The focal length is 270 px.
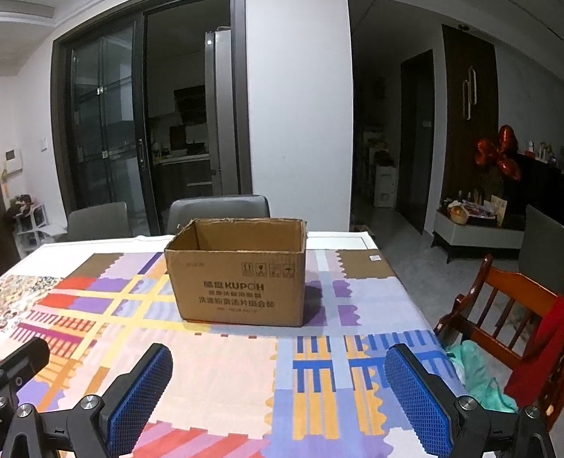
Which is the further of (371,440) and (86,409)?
(371,440)

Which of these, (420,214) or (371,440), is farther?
(420,214)

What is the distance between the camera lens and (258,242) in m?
0.55

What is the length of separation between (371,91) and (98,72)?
3565 millimetres

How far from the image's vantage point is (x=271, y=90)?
4.519 feet

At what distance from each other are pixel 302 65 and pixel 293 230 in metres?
1.22

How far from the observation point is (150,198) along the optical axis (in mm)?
1719

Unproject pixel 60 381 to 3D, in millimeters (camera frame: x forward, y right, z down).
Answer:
(288, -387, 244)

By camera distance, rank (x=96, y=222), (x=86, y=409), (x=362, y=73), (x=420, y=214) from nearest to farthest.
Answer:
(x=86, y=409)
(x=96, y=222)
(x=420, y=214)
(x=362, y=73)

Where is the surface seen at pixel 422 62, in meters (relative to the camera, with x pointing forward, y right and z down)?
(2.354, 1.575, -1.978)

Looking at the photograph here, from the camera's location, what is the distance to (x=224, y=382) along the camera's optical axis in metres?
0.34

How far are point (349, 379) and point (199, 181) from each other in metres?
3.57

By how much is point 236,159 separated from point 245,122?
24.9 centimetres

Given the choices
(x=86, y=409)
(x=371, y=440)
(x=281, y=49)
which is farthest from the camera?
(x=281, y=49)

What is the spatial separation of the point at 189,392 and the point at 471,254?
8.903 feet

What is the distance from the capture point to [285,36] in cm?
124.9

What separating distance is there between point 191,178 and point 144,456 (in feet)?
11.97

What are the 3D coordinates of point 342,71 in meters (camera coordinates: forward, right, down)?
(1.320, 0.338, -0.910)

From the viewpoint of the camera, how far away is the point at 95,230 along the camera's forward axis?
0.97 metres

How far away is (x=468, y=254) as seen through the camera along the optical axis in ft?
7.10

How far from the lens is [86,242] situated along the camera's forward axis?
898mm

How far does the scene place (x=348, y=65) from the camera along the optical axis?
130.5cm

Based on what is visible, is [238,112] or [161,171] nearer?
[238,112]
